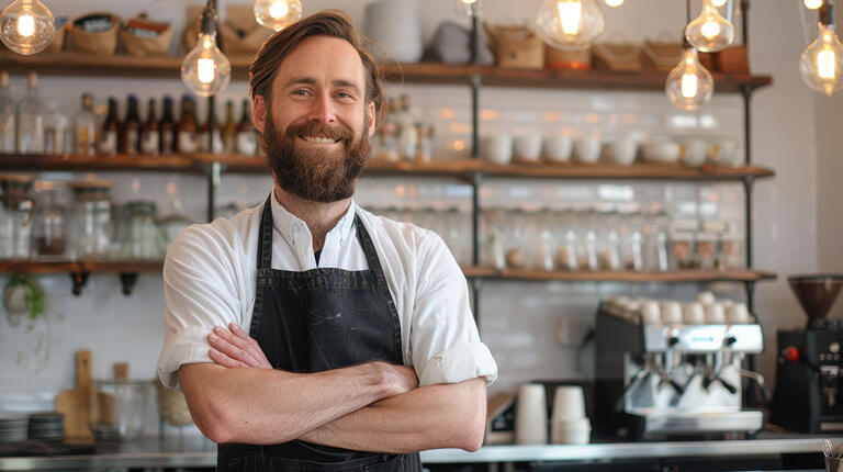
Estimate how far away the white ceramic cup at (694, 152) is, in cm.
399.6
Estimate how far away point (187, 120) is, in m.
3.852
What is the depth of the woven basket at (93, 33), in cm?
373.8
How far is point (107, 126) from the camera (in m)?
3.820
